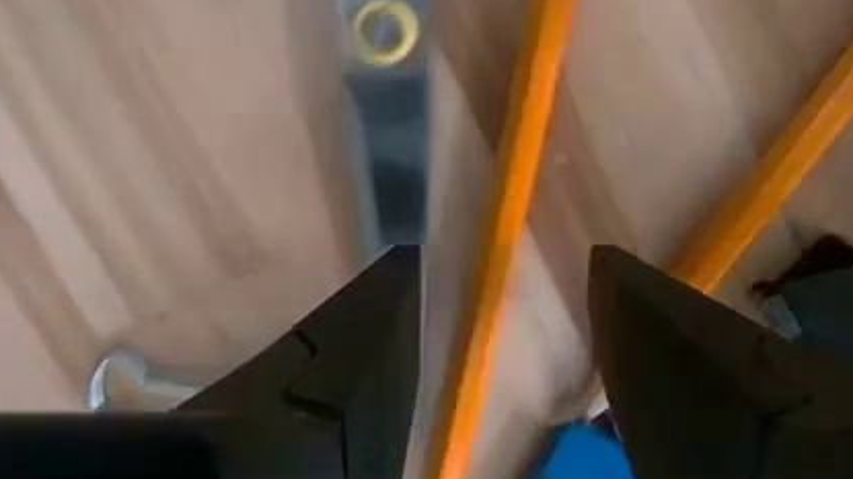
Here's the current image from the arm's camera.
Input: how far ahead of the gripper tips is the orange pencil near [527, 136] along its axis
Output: 0.011m.
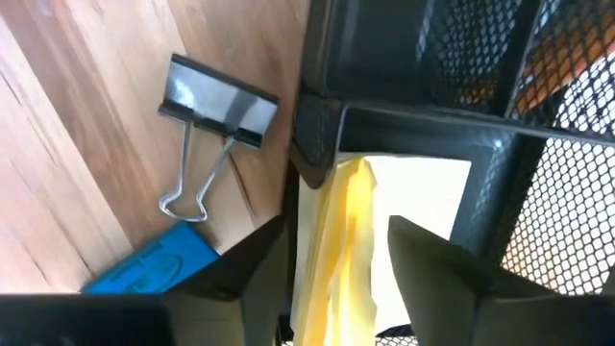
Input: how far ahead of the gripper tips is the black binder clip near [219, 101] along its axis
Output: 0.005m.
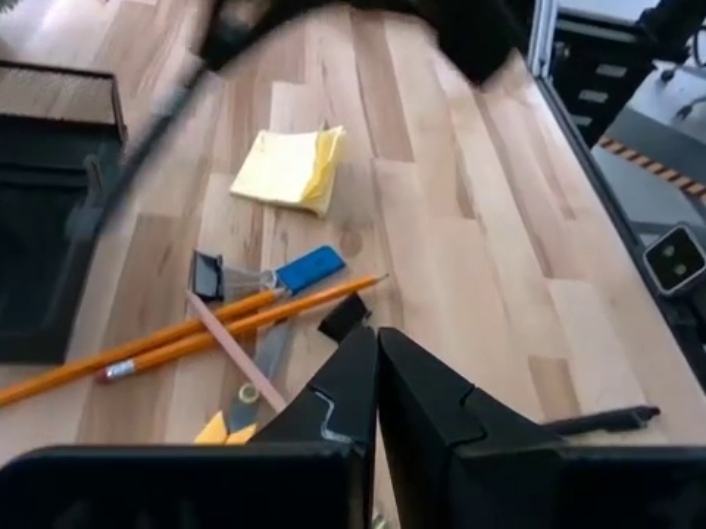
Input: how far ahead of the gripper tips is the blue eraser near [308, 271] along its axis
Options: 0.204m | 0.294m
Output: 0.204m
